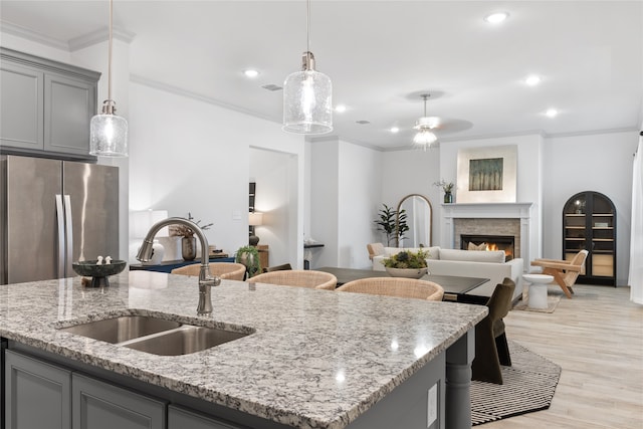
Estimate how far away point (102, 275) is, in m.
2.336
